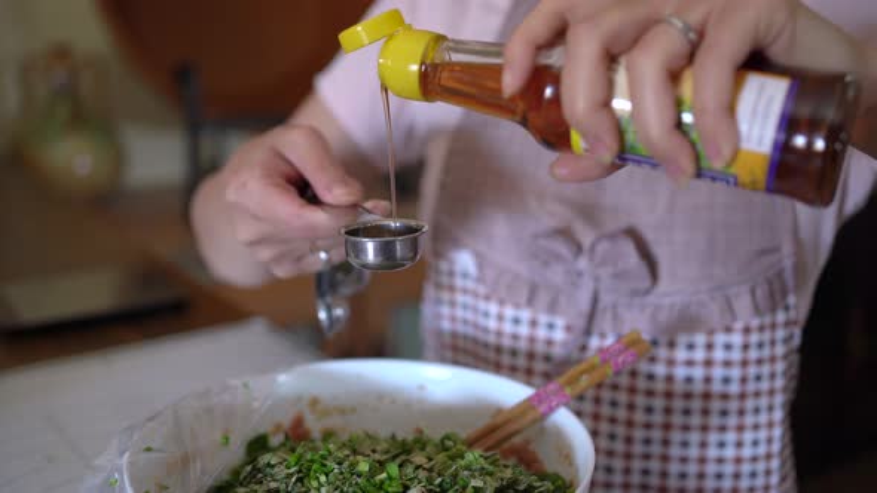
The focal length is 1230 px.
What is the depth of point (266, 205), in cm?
71.9
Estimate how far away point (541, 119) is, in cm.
59.5
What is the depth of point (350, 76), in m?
0.871
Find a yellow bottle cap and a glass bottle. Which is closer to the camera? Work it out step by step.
Yellow bottle cap: at (394, 51), depth ≈ 59.9 cm
Glass bottle: at (763, 109), depth ≈ 52.9 cm
Compare the depths: 52.9 < 59.9
Closer: glass bottle
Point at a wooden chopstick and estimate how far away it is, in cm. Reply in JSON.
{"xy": [571, 392], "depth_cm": 71.3}
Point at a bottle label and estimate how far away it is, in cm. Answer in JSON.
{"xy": [751, 123], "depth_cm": 53.3}
